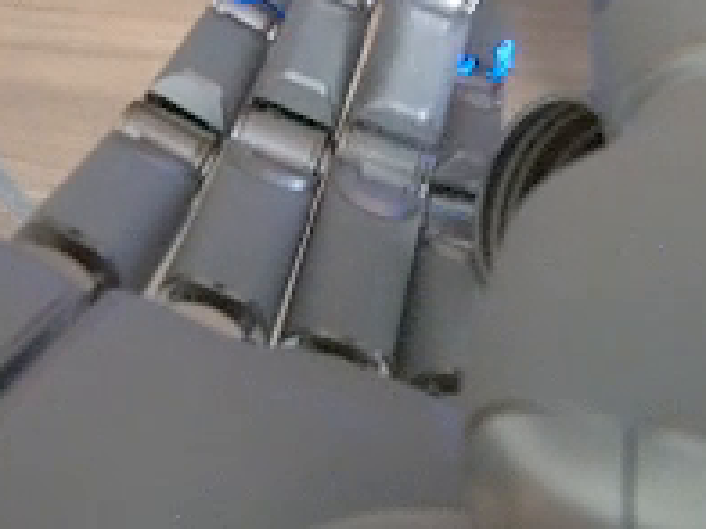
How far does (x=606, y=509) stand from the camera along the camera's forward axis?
0.051 m

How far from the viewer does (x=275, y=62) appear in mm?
124

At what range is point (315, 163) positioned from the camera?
12.0cm

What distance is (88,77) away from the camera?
10.27 inches

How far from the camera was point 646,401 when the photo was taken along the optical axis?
0.053m

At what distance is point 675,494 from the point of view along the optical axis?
50 millimetres

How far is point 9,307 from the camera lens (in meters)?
0.072

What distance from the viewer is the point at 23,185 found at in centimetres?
34.6

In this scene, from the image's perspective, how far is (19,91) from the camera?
10.95 inches
